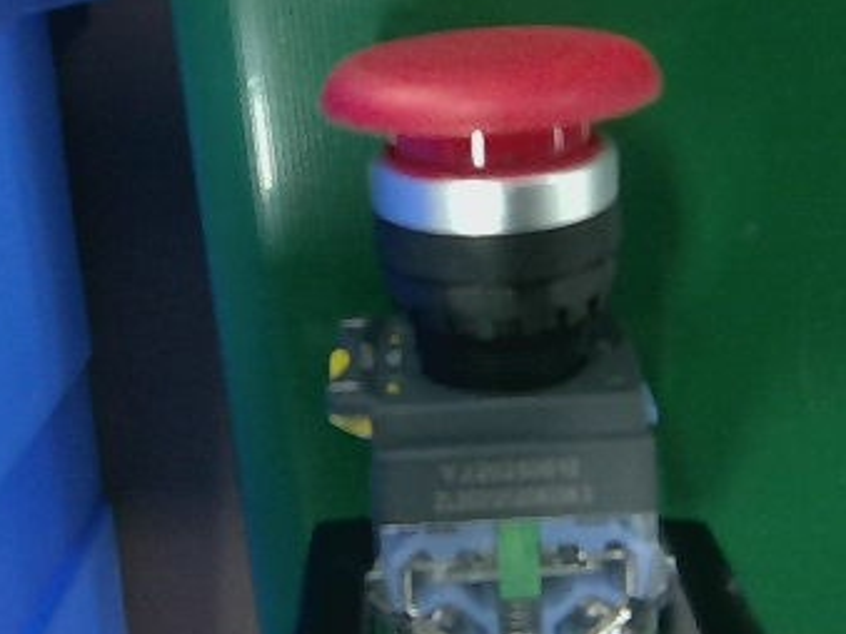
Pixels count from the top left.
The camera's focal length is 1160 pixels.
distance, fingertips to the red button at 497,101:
3 in
